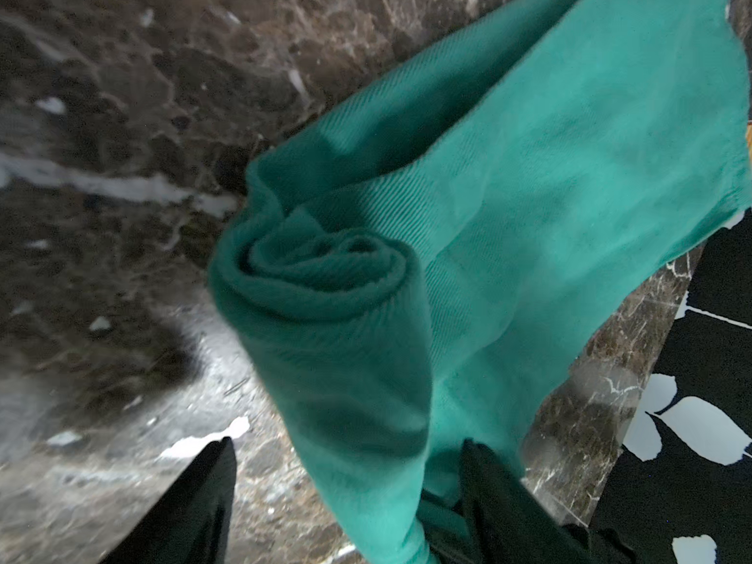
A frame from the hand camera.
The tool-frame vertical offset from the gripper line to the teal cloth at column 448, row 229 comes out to 47mm up.
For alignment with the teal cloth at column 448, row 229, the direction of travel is right.
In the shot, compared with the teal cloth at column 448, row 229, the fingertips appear lower.
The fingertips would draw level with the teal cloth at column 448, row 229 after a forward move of 55mm.
